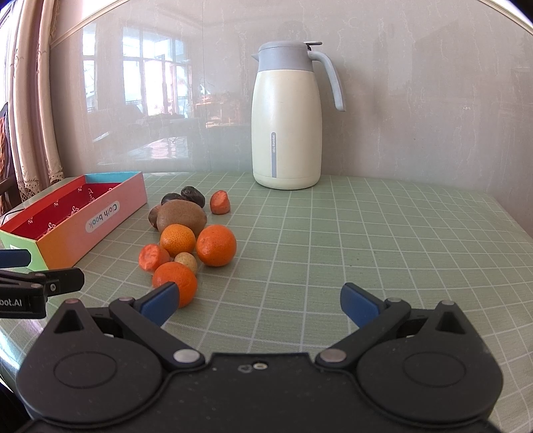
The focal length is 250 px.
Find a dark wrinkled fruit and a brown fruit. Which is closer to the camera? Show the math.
Dark wrinkled fruit: at (189, 193), depth ≈ 34.2 cm
Brown fruit: at (184, 212), depth ≈ 27.6 cm
Comparison: 27.6 < 34.2
Closer: brown fruit
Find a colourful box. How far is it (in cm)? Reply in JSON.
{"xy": [62, 226], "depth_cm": 22.0}
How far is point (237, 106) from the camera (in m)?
0.497
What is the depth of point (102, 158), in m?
0.638
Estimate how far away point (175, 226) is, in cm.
25.1
